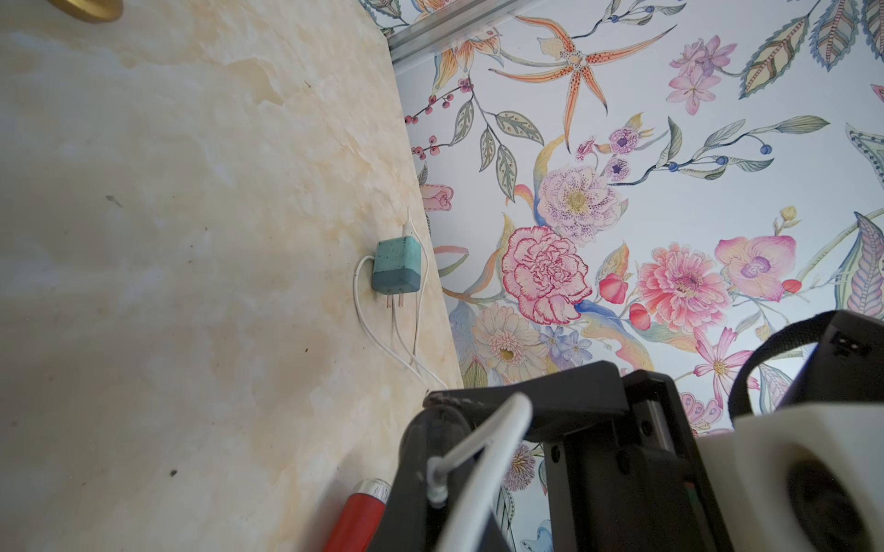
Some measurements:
Q: Moving forward 400 millimetres along where it's aimed, does the hand stay short of the teal adapter at (397, 264)? Answer yes or no.
A: No
Q: In the left-right direction, how far is the teal adapter at (397, 264) from the fingers, in mm?
A: The lateral shift required before the jaws line up with the teal adapter at (397, 264) is 37 millimetres left.
